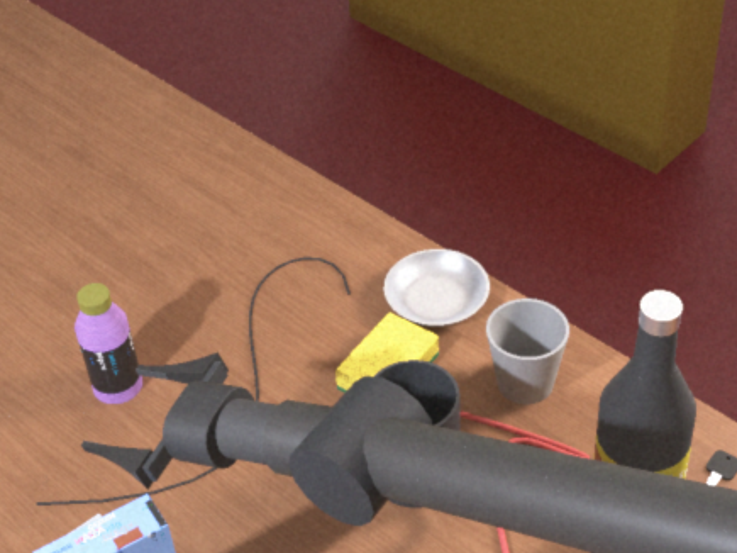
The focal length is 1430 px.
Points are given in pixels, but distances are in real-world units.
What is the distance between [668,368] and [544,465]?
0.221m

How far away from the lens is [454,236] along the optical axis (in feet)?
9.392

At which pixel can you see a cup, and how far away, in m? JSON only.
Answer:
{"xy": [527, 338], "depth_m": 1.389}

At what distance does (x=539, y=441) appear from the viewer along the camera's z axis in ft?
4.376

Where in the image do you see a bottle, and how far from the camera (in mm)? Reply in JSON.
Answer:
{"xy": [107, 346], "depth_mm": 1344}

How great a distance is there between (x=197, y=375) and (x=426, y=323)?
333mm

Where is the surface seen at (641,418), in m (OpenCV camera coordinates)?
(0.209, 0.108, 1.095)

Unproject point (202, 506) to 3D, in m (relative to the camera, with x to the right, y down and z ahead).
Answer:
(-0.152, 0.210, 1.310)

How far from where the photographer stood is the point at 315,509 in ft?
4.268

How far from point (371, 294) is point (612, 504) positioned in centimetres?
66.9

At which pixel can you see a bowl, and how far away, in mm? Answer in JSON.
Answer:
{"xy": [436, 287], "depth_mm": 1484}

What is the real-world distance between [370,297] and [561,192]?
4.980ft

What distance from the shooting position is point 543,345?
138.6 cm

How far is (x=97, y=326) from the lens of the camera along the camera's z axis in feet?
4.372

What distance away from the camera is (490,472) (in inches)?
36.05

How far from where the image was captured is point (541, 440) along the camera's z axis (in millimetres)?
1337

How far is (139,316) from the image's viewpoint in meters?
1.484
